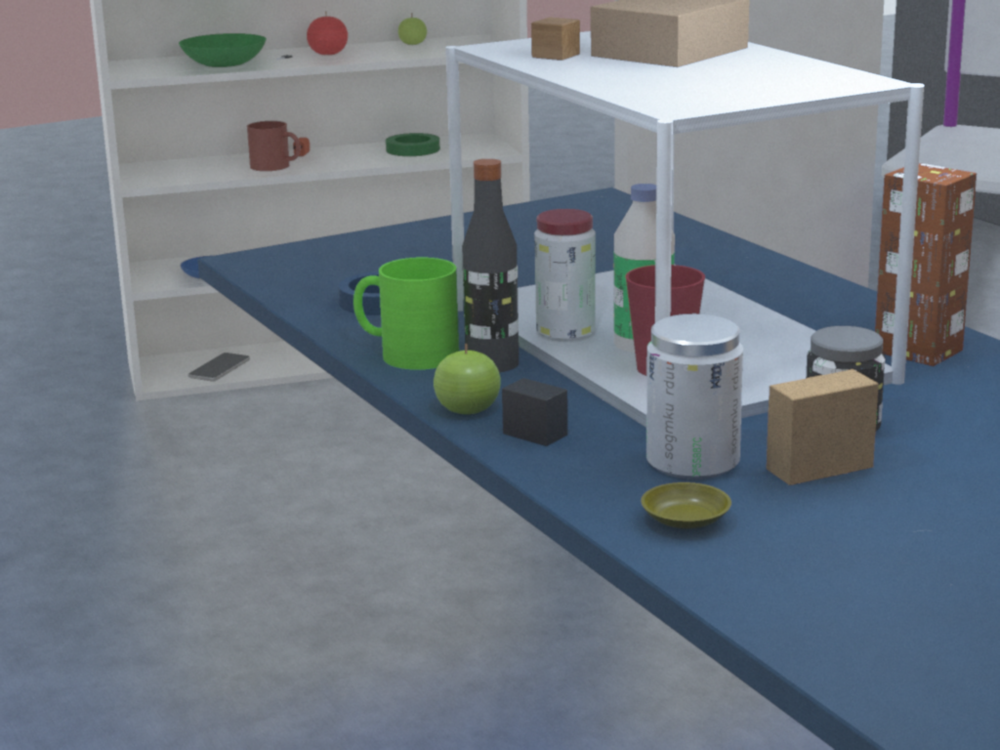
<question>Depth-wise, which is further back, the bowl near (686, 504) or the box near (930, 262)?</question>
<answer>The box.</answer>
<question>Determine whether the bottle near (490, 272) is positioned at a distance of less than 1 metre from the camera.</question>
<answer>Nope.</answer>
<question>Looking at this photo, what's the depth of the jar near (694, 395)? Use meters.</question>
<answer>1.58 metres.</answer>
